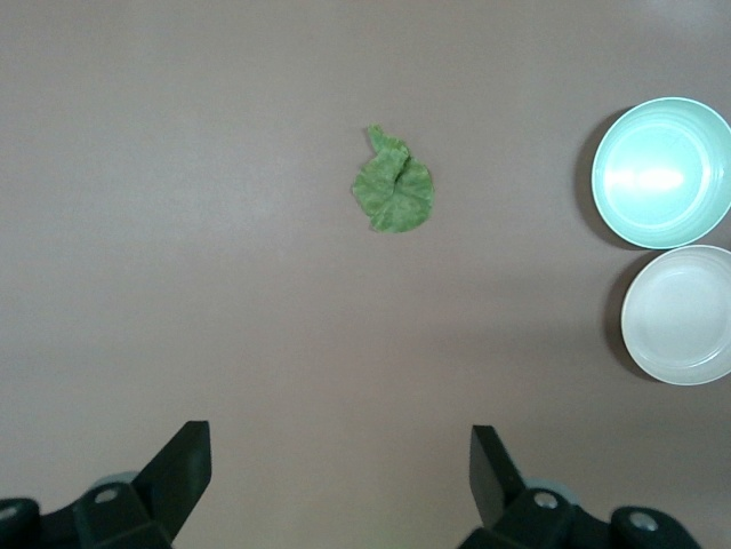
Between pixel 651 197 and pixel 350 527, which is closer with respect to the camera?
pixel 651 197

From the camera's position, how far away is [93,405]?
0.65 meters

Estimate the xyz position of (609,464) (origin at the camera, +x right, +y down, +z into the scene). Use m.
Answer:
(0.362, 0.279, 0.662)

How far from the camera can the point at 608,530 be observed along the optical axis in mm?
100

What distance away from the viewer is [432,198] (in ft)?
2.01

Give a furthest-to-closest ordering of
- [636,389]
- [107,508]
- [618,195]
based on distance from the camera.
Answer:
[636,389] → [618,195] → [107,508]

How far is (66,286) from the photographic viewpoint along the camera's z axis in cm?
63.2

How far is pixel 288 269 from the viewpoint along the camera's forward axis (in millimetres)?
629

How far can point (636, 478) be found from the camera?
664mm

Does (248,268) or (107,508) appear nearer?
(107,508)

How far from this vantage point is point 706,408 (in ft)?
2.14

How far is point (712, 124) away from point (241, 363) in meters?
0.73

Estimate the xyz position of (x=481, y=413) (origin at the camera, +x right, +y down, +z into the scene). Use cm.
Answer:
(16.6, 19.8, 65.4)

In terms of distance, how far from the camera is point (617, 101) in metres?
0.60

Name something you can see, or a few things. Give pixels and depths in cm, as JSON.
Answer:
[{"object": "mint-green plate", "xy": [663, 172], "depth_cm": 60.6}, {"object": "dark green lettuce", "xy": [392, 189], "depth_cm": 60.7}, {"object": "beige plate", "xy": [683, 315], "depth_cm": 62.7}]

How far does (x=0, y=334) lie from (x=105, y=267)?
0.19m

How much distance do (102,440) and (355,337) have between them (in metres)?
0.41

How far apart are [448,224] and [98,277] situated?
504 mm
